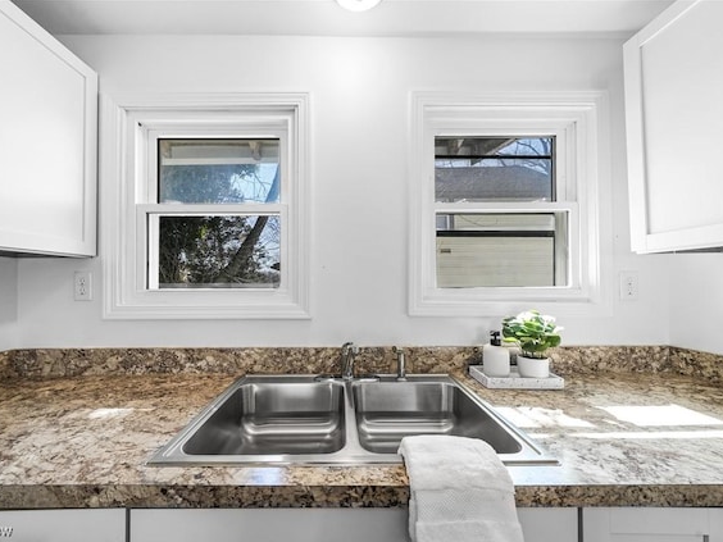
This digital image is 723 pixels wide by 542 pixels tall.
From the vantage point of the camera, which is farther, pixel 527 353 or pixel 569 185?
pixel 569 185

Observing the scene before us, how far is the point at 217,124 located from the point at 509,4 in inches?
49.1

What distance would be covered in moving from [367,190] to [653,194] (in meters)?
0.98

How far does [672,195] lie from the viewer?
125cm

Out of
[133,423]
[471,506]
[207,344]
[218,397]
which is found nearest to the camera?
[471,506]

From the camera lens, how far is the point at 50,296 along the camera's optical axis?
156 cm

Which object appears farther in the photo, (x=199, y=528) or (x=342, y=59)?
(x=342, y=59)

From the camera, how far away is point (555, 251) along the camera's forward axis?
5.82 feet

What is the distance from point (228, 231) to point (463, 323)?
1075 mm

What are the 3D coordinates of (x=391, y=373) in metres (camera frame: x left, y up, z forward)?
(-0.12, -0.41, 1.59)

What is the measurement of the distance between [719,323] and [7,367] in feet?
8.87

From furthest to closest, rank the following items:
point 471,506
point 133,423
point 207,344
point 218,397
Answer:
point 207,344
point 218,397
point 133,423
point 471,506

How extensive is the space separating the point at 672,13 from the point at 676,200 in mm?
560

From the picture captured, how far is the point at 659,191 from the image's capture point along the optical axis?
4.25ft

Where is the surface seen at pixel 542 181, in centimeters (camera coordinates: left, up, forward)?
(-81, 40, 180)

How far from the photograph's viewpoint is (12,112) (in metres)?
1.15

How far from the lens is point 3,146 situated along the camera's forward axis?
112 cm

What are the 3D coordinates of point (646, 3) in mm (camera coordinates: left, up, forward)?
(-1041, 980, 1479)

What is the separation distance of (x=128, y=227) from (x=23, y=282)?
0.46m

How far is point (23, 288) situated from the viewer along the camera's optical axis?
5.11 ft

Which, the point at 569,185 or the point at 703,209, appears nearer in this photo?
the point at 703,209

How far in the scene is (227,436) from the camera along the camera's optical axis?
1.25 m

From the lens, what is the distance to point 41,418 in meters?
1.06
